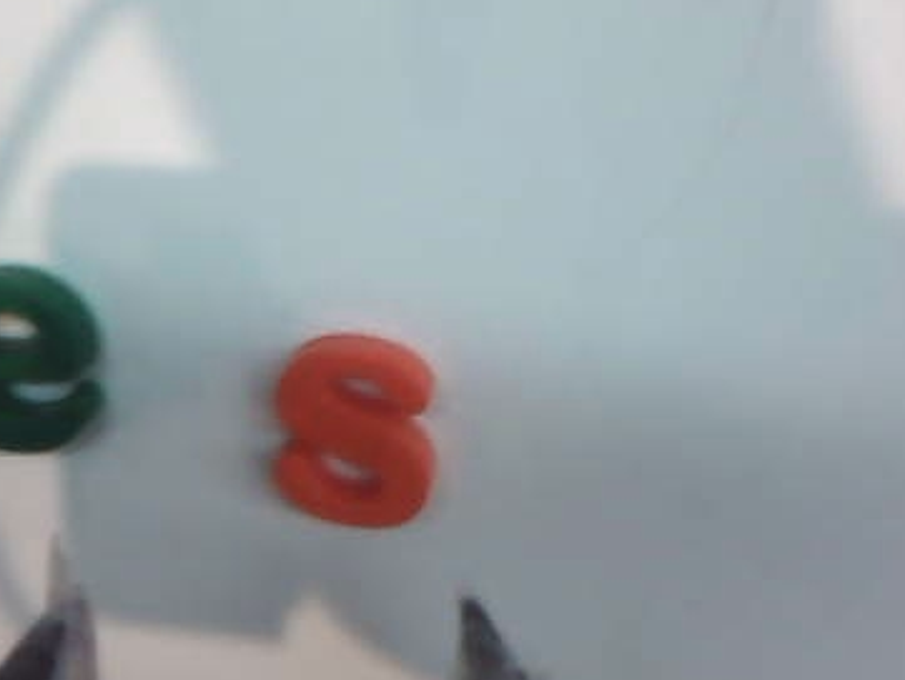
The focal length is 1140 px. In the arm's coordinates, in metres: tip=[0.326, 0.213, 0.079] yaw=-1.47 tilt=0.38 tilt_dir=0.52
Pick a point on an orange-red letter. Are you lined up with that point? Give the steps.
Orange-red letter: pixel (357, 460)
Where the gripper would land: (364, 414)
Error right in the picture: about -0.001 m
Error up in the picture: about -0.006 m
Picture right, in the arm's axes = (cos(yaw), sin(yaw)) = (cos(-1.47), sin(-1.47)) = (0.101, -0.995)
Picture up, in the arm's axes = (-sin(yaw), cos(yaw)) = (0.995, 0.101)
Move = error right * picture right + error up * picture up = -0.001 * (0.101, -0.995) + (-0.006) * (0.995, 0.101) = (-0.006, 0.000) m
Target = tip + move = (0.326, 0.213) + (-0.006, 0.000) = (0.320, 0.213) m
Length of the move = sqrt((-0.006)^2 + 0.000^2) = 0.006 m
Lined up (within 0.02 m)? 0.006 < 0.02, so yes
